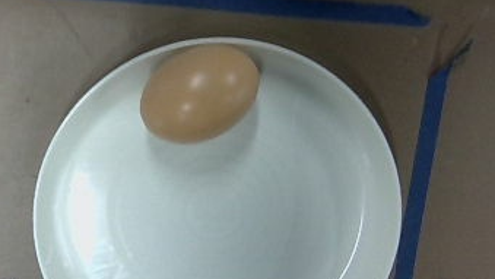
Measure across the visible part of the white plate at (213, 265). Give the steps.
True size ≈ 18.2 cm
Opposite edges: (34, 213), (399, 213)
Size in the image = 399 - 34 = 365 px
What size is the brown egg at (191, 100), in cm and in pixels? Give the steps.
True size ≈ 5.5 cm
Opposite edges: (157, 135), (241, 51)
Size in the image = sqrt((241 - 157)^2 + (135 - 51)^2) = 119 px
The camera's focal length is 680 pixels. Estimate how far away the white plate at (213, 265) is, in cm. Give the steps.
Depth = focal length * true size / size in the image = 680 * 18.2 / 365 = 33.9 cm
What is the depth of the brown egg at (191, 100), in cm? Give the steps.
Depth = focal length * true size / size in the image = 680 * 5.5 / 119 = 31.4 cm
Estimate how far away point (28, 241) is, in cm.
35.6
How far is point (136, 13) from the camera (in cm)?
33.4
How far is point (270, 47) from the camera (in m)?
0.322
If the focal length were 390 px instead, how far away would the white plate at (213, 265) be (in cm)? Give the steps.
Depth = focal length * true size / size in the image = 390 * 18.2 / 365 = 19.4 cm
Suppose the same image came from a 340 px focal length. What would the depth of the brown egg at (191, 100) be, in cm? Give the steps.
Depth = focal length * true size / size in the image = 340 * 5.5 / 119 = 15.7 cm
